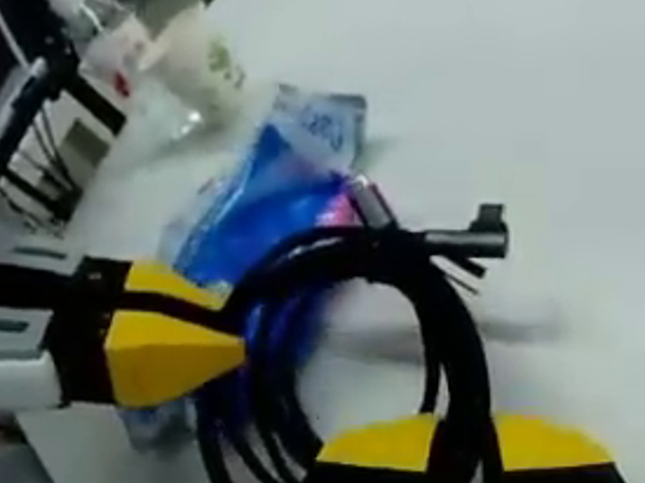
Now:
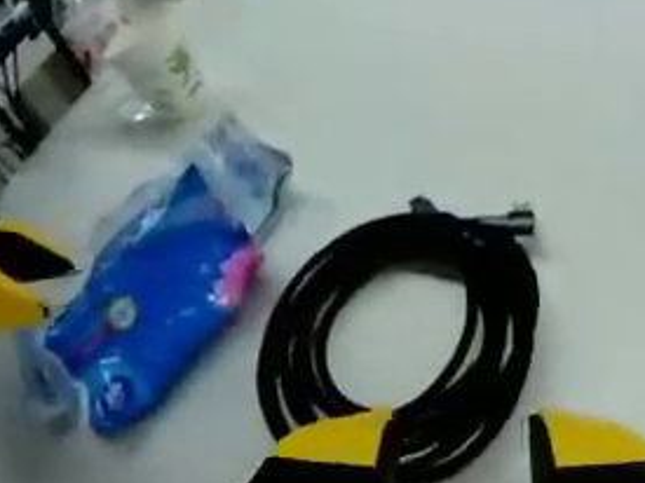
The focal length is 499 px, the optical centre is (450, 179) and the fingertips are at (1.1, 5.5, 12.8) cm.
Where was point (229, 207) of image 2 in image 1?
[313, 160]
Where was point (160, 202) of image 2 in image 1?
[236, 182]
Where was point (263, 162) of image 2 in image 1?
[337, 112]
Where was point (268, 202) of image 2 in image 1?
[351, 148]
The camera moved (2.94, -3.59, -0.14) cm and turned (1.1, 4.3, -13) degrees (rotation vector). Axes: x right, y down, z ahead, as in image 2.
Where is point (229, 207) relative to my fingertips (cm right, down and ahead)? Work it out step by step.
In image 1: (313, 160)
Lens distortion: large, but it has little effect on this depth
Corrected for the turn = (313, 160) rotated by (-1.1, -4.3, 13) degrees = (279, 134)
Disparity in y = 134 - 207 = -73 px
Pixels from centre = 134 - 179 = -45 px
Depth = (focal length · move down - pixels from centre · move ahead) / disparity = (499 · (-3.59) - (-45) · (-0.14)) / (-73) = (-1791.41 - 6.3) / (-73) = -1797.71 / (-73) = 24.6 cm
Right of the camera ≈ -11.8 cm
Down from the camera ≈ 1.5 cm
From the fingertips = (right, down, depth) - fingertips = (-11.8, 1.5, 24.6) - (1.1, 5.5, 12.8) = (-12.9, -4.0, 11.8) cm
Would the fingertips close on that exact spot? no
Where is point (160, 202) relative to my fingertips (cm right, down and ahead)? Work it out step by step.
In image 1: (236, 182)
Lens distortion: too large to triangulate
Depth ≈ 22.4 cm
Right of the camera ≈ -14.8 cm
Down from the camera ≈ 1.2 cm
From the fingertips = (right, down, depth) - fingertips = (-14.8, 1.2, 22.4) - (1.1, 5.5, 12.8) = (-15.9, -4.3, 9.6) cm
Would the fingertips close on that exact spot? no
